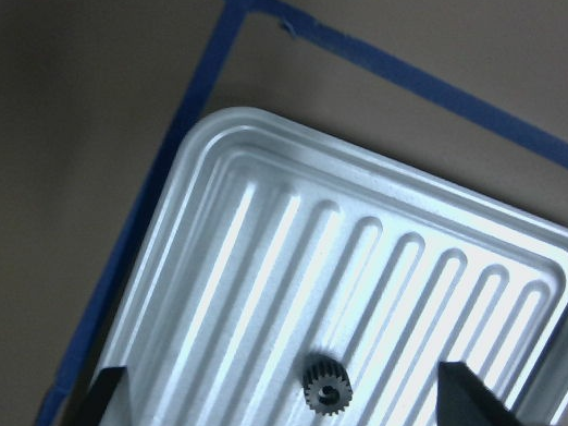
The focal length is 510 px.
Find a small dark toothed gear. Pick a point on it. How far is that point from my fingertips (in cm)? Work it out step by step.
Where the fingertips would meet: at (279, 376), depth ≈ 16.0 cm
Small dark toothed gear: at (325, 379), depth ≈ 22.1 cm
Ahead = object depth - fingertip depth = 22.1 - 16.0 = 6.1 cm
Right of the fingertips ≈ 2.4 cm
Down from the fingertips ≈ 2.3 cm
Distance = sqrt(ahead^2 + right^2 + down^2) = sqrt(6.1^2 + 2.4^2 + 2.3^2) = 6.9 cm
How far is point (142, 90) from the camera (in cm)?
21.9
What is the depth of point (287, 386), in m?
0.236
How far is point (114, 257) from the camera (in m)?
0.232
